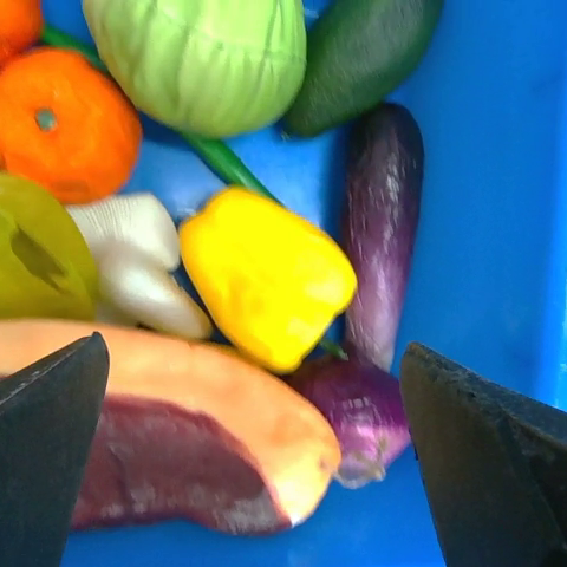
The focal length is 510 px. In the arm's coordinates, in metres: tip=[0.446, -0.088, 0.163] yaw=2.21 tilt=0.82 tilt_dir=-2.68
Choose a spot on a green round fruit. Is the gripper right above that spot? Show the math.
Green round fruit: at (202, 56)
Going straight down, the gripper lands at: (219, 316)
Error right in the picture: about -0.010 m
Error up in the picture: about 0.102 m
Picture right, in the arm's axes = (cos(yaw), sin(yaw)) = (cos(2.21), sin(2.21)) = (-0.597, 0.803)
Picture up, in the arm's axes = (-sin(yaw), cos(yaw)) = (-0.803, -0.597)
Move = error right * picture right + error up * picture up = -0.010 * (-0.597, 0.803) + 0.102 * (-0.803, -0.597) = (-0.076, -0.069) m
Target = tip + move = (0.446, -0.088) + (-0.076, -0.069) = (0.370, -0.157) m
Length of the move = sqrt((-0.076)^2 + (-0.069)^2) = 0.103 m
Lined up (within 0.02 m)? 0.103 >= 0.02, so no
